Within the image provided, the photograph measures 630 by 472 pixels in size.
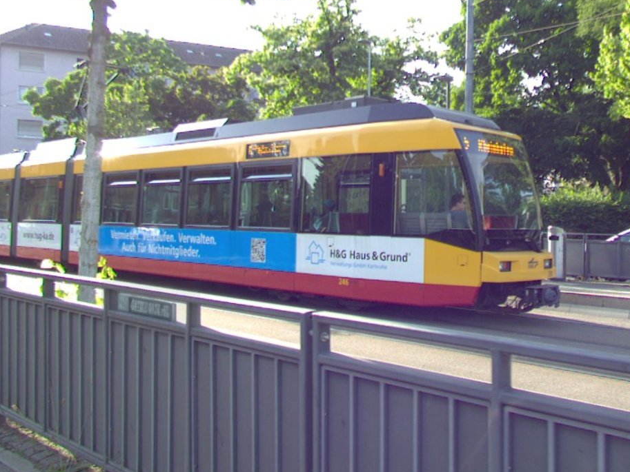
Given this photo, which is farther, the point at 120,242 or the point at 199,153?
the point at 120,242

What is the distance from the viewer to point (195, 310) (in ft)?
38.7

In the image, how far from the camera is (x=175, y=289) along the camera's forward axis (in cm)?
1502

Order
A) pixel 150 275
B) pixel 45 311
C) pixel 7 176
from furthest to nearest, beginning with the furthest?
1. pixel 7 176
2. pixel 150 275
3. pixel 45 311

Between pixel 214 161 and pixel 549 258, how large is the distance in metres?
6.82

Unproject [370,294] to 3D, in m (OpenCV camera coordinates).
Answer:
(0.86, 0.87, 10.51)

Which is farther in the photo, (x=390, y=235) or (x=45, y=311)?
(x=390, y=235)

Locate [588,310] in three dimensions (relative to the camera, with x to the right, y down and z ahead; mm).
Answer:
(4397, 1176, 10774)

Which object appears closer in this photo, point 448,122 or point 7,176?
point 448,122

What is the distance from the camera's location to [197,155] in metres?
14.0

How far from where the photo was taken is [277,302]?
41.3 feet

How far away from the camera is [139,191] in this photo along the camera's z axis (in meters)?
15.4

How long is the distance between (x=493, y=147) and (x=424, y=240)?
175 centimetres

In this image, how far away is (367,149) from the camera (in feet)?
34.6

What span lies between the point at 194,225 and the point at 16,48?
54.4 m

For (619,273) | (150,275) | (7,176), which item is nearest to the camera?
(619,273)

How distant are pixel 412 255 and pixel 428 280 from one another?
16.9 inches

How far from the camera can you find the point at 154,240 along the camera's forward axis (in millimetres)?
15199

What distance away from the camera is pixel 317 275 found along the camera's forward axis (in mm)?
11332

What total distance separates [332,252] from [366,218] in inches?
31.0

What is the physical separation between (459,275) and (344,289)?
2.07 meters

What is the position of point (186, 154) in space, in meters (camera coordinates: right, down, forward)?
(-2.59, -1.65, 14.34)

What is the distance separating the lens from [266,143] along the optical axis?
12.6 m
